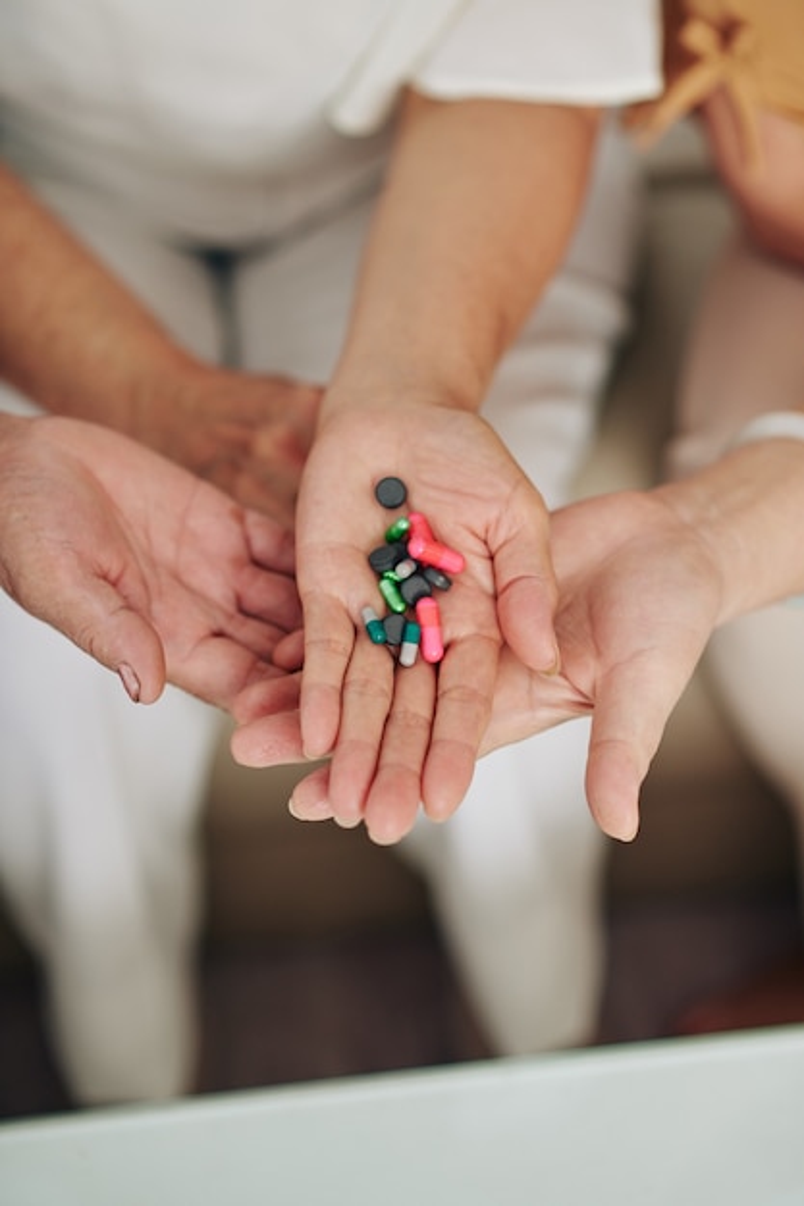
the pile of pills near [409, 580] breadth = 3.5 centimeters
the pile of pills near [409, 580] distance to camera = 79.9 centimeters
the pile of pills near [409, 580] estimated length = 7.5 centimeters
